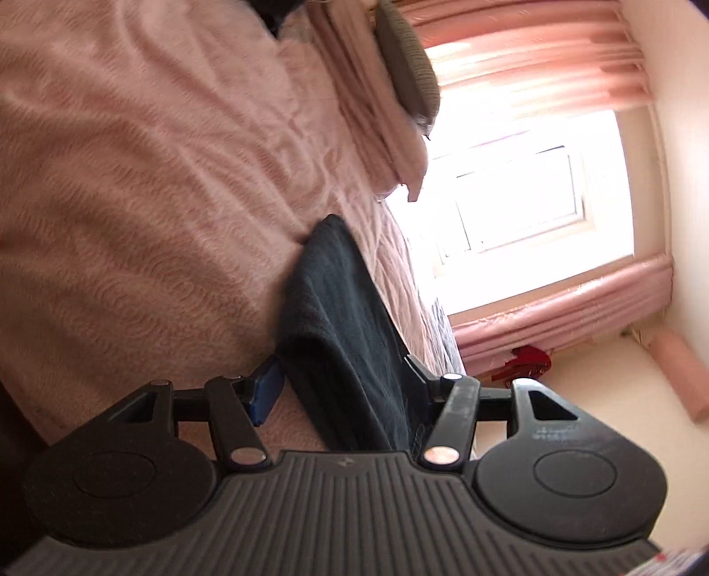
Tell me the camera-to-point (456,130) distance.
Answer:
Approximately 5.7 ft.
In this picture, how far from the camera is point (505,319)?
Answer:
Approximately 7.2 ft.
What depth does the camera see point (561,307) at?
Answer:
Approximately 6.8 ft.
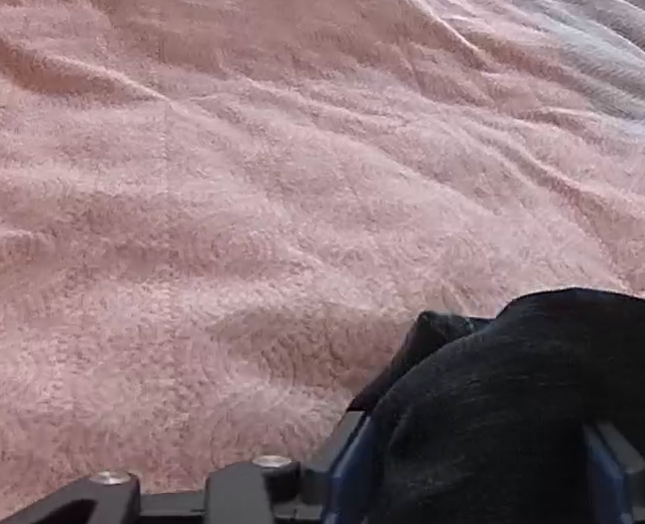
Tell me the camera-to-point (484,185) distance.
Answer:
Approximately 1.0 ft.
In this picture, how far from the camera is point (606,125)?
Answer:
Approximately 1.3 ft.
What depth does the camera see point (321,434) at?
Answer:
Approximately 0.6 ft.
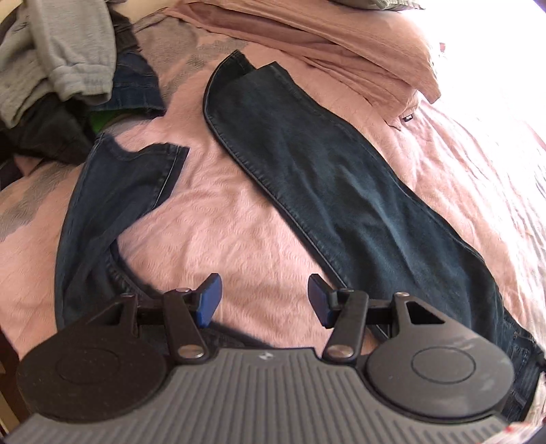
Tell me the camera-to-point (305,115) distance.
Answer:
Approximately 1.2 ft.
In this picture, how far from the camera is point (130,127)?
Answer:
Approximately 1.1 ft.
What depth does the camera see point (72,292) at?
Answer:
Approximately 0.6 ft.
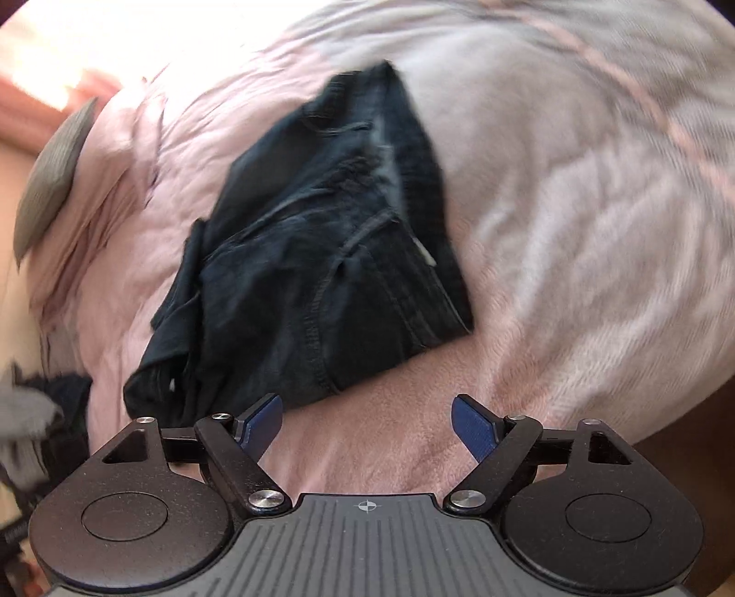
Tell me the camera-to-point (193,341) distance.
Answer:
Approximately 1.1 ft.
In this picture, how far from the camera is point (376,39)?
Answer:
Approximately 1.3 ft.
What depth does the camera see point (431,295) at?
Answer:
Approximately 0.9 ft.
